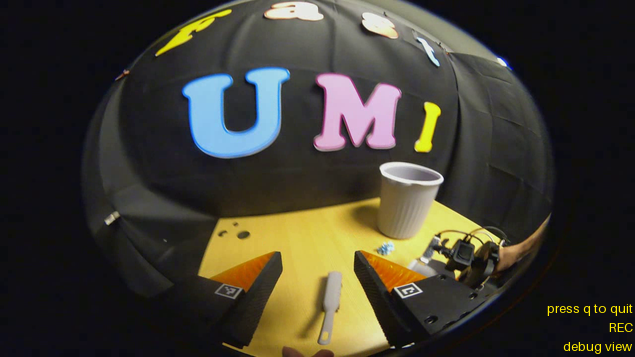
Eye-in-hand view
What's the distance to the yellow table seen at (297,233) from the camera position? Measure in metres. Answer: Estimated at 0.587 metres.
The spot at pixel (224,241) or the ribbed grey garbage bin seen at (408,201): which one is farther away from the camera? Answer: It would be the spot at pixel (224,241).
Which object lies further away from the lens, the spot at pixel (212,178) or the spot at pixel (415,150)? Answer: The more distant is the spot at pixel (415,150).
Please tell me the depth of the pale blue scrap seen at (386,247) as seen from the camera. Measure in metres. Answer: Maybe 0.469 metres.
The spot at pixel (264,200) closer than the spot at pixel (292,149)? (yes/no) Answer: no
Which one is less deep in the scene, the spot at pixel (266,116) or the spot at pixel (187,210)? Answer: The spot at pixel (266,116) is the nearer one.
